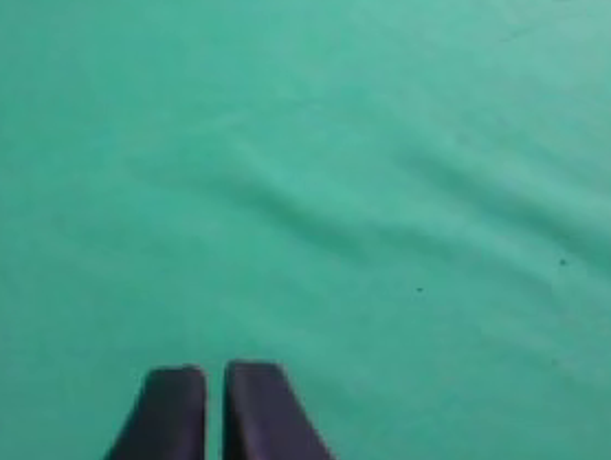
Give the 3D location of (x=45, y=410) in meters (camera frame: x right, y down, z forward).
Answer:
(-0.085, 0.059, 0.352)

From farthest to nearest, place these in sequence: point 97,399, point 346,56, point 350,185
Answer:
point 346,56 > point 350,185 > point 97,399

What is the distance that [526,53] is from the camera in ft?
1.515

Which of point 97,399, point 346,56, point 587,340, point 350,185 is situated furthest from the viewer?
point 346,56

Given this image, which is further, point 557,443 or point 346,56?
point 346,56

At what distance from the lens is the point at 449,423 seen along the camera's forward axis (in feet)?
1.184

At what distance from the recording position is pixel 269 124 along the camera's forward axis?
0.431 m

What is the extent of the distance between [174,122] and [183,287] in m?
0.078

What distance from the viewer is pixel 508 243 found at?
0.404m

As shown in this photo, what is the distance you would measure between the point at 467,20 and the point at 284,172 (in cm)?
11.8

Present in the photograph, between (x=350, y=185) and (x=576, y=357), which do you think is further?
(x=350, y=185)

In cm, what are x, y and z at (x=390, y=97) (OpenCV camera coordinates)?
(3.4, -5.4, 44.3)

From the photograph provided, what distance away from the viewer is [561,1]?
48.2cm

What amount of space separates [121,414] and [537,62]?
0.752 ft

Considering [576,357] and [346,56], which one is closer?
[576,357]

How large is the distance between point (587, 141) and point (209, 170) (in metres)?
0.148

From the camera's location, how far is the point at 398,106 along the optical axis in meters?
0.440

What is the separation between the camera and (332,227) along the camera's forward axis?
403 mm

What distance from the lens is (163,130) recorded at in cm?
42.6

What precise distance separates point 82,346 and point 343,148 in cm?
13.0

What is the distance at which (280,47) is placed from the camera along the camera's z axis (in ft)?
1.500

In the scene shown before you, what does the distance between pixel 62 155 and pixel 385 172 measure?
0.413ft

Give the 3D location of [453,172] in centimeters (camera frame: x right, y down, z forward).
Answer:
(5.7, -2.2, 42.2)
